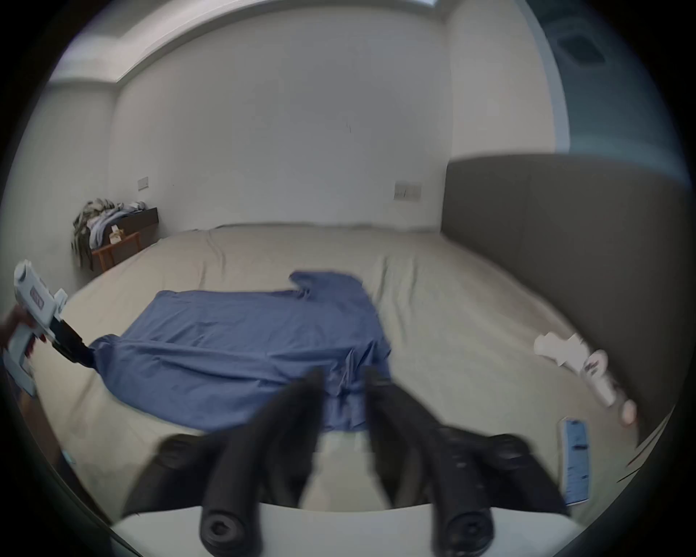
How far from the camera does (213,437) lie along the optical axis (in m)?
0.049

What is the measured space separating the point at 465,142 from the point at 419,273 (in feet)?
3.091

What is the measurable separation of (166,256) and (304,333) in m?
0.939

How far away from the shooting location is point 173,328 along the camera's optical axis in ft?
1.153

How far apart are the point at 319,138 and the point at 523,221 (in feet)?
3.857

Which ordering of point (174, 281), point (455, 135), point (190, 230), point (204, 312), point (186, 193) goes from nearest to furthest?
point (204, 312) → point (174, 281) → point (455, 135) → point (186, 193) → point (190, 230)

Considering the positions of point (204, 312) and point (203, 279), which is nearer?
point (204, 312)

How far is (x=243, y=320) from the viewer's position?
40.9 cm

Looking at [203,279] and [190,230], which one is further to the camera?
[190,230]

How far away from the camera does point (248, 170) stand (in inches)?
45.19

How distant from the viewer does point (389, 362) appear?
1.066 feet

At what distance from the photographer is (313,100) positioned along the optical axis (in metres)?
0.961

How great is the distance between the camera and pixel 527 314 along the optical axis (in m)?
0.417

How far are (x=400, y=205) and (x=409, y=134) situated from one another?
480 mm

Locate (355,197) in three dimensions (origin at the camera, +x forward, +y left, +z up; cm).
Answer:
(124.9, -4.6, 52.4)

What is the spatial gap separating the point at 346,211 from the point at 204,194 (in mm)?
1071

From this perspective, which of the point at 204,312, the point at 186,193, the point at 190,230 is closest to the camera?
the point at 204,312

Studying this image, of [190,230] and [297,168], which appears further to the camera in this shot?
[190,230]

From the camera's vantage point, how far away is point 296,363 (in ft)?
1.021

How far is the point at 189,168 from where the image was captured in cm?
109.1

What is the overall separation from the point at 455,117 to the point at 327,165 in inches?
36.16

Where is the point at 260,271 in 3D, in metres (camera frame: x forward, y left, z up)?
(0.634, 0.288, 0.025)

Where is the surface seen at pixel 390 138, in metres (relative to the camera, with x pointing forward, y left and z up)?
(1.077, -0.262, 0.880)
